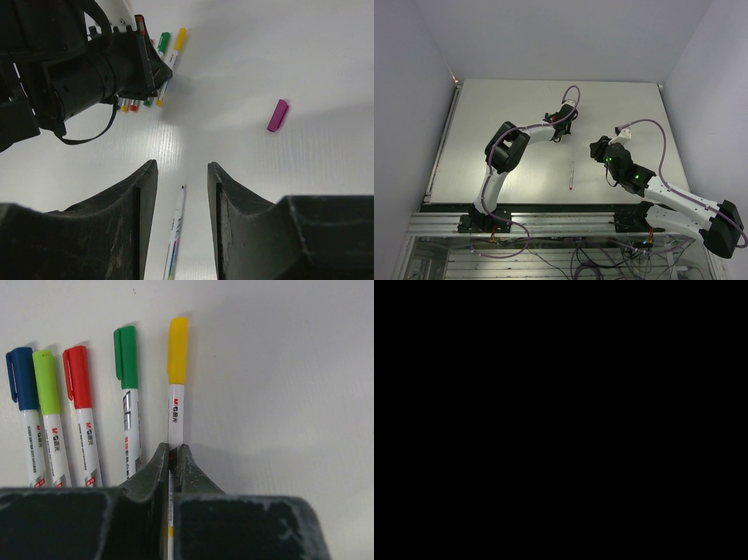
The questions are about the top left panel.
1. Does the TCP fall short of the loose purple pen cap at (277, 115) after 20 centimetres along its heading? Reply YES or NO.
NO
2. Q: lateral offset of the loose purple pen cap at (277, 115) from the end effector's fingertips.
right by 11.1 centimetres
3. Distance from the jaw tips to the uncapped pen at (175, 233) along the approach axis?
about 1.1 centimetres
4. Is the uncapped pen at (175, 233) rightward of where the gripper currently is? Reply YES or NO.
NO
